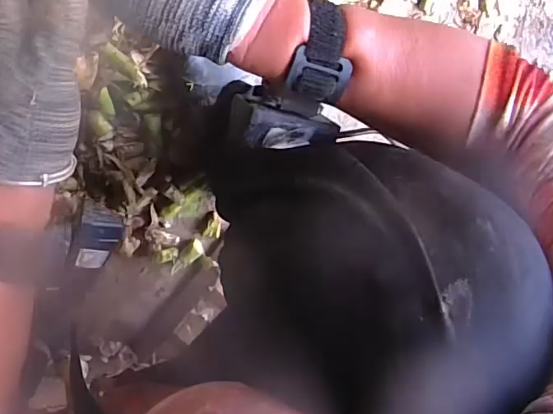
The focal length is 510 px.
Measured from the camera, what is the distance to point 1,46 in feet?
0.775

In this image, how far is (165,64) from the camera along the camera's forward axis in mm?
483

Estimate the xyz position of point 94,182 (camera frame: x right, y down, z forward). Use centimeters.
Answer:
(-19.5, -2.5, 52.1)

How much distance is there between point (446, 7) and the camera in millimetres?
601

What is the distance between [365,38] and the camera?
272 mm

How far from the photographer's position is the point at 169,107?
0.516 m

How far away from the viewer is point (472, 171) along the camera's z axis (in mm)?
295

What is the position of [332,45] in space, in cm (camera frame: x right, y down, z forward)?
(3.4, -8.6, 26.9)

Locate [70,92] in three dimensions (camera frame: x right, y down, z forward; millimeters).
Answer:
(-110, -61, 250)

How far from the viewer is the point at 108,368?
72.2 centimetres

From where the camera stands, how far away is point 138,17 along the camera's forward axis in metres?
0.256

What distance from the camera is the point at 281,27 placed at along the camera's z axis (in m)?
0.266
